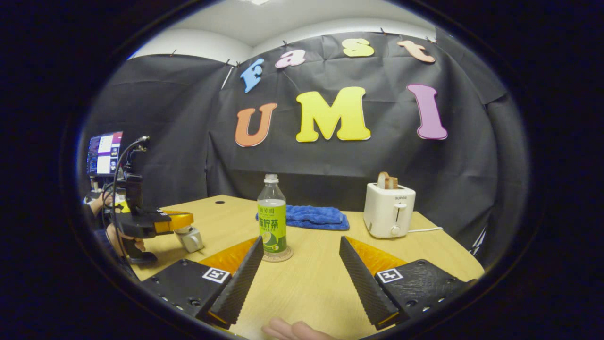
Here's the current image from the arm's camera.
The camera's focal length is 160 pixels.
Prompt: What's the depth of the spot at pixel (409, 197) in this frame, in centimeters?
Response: 35.1 cm

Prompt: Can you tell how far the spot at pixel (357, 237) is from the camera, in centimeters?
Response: 41.3 cm

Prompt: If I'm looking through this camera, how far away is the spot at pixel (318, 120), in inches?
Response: 28.0 in

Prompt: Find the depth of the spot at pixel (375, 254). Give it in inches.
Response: 3.9 in

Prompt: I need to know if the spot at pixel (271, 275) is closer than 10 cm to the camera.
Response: no

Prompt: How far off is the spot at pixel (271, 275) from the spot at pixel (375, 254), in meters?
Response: 0.237 m

